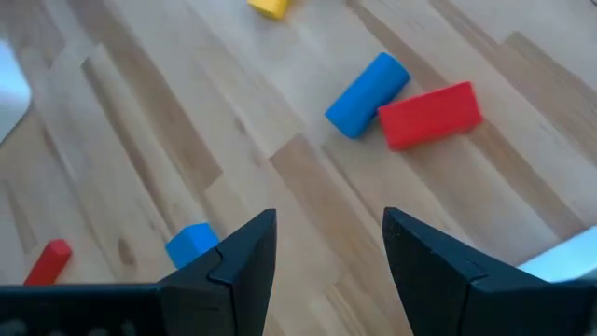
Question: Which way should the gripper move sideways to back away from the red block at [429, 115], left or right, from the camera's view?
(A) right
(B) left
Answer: B

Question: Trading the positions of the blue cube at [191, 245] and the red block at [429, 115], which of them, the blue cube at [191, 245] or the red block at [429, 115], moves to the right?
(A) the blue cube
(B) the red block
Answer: A

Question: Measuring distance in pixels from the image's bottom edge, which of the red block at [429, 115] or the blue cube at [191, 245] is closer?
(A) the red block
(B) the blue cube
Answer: B

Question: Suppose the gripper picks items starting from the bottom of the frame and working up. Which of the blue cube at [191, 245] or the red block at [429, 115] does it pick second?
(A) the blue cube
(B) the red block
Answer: B

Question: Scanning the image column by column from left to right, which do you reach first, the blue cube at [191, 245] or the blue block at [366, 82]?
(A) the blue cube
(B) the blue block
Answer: A

